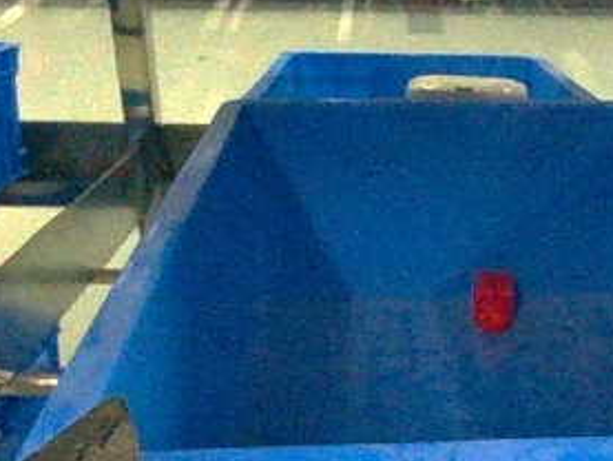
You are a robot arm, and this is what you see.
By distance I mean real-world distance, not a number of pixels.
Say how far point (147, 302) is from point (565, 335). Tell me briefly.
Looks like 417 mm.

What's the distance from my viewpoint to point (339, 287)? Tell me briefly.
Roughly 750 mm.

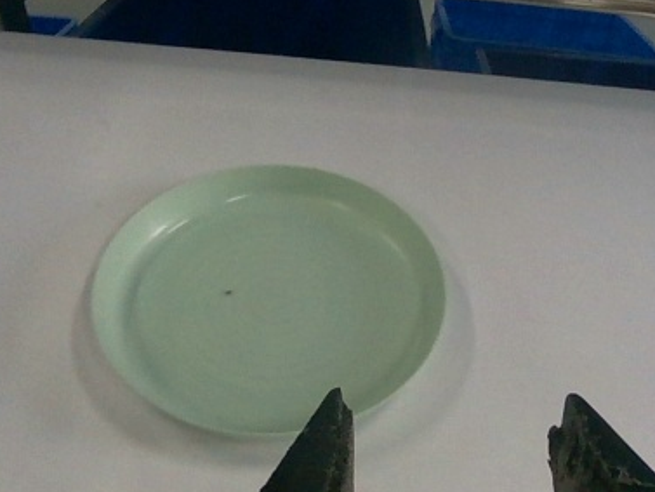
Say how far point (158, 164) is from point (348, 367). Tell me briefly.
Looks like 198 mm.

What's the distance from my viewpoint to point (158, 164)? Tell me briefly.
Roughly 466 mm.

